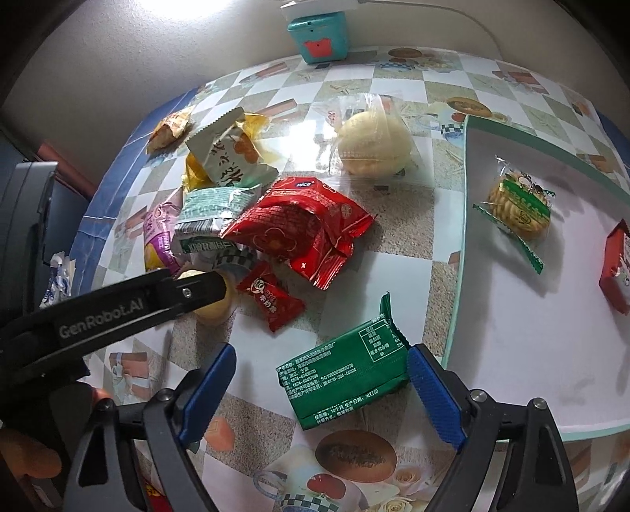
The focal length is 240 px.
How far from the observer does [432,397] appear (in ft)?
0.265

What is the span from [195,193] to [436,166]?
0.673ft

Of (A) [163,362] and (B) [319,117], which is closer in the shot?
(A) [163,362]

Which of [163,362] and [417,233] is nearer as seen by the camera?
[417,233]

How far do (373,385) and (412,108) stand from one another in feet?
0.837

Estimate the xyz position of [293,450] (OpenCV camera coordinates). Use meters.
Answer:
(-0.018, 0.117, 0.133)

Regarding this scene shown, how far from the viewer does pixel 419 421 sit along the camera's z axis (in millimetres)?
120

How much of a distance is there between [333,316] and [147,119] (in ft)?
2.417

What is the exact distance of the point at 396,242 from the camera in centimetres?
15.9

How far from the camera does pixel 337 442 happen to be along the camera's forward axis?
0.129m

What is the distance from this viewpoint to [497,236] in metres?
0.136

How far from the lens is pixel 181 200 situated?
206 millimetres

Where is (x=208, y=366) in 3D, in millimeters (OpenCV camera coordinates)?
(-47, 38, 90)

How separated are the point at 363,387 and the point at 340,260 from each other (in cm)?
7.3

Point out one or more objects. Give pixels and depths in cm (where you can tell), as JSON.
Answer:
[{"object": "green packet", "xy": [346, 372], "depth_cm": 11.9}, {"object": "tray", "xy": [464, 252]}]

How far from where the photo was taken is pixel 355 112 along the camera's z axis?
155 millimetres

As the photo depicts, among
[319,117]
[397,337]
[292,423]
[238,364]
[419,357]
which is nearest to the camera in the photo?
[419,357]

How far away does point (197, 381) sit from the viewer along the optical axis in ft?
0.260
